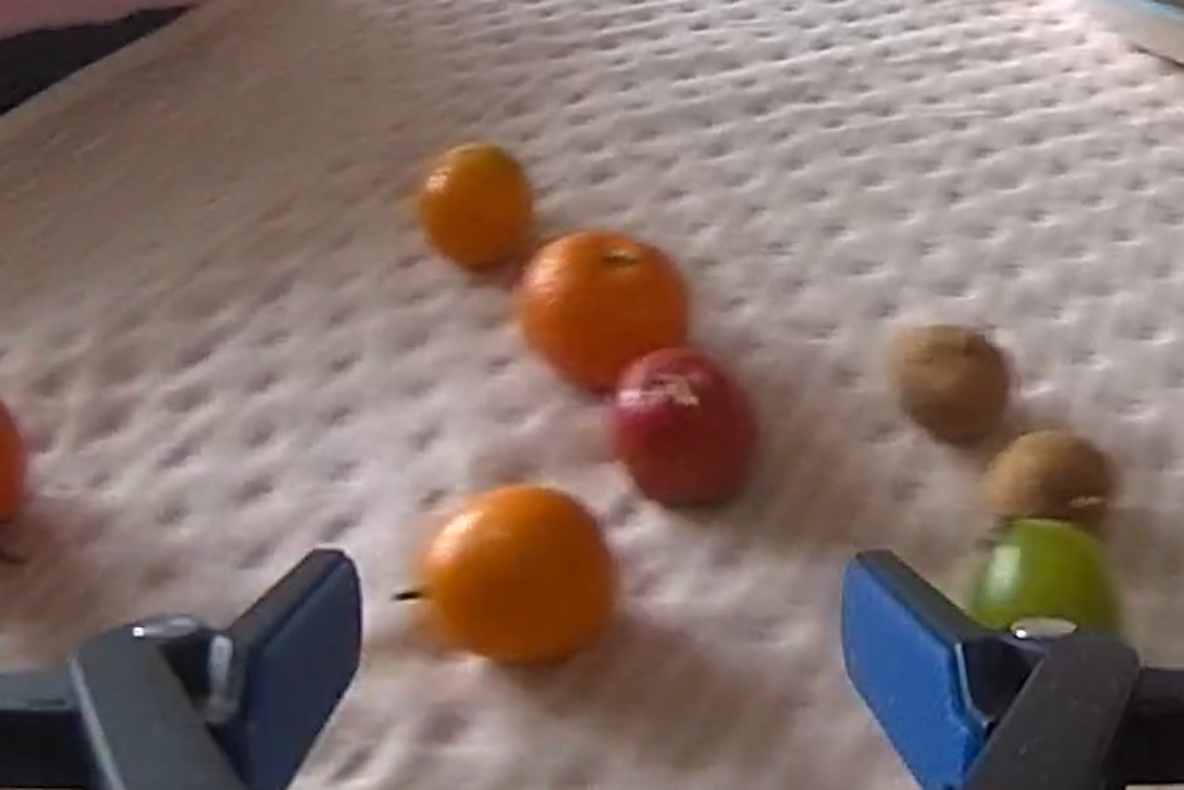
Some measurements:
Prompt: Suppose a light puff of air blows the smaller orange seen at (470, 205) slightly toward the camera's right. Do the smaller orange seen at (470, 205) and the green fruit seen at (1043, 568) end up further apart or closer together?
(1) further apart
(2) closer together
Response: (2) closer together

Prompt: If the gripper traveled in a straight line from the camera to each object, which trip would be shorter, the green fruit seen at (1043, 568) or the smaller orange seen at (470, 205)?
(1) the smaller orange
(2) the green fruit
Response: (2) the green fruit

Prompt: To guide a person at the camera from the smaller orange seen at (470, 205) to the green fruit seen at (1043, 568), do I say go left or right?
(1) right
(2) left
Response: (1) right

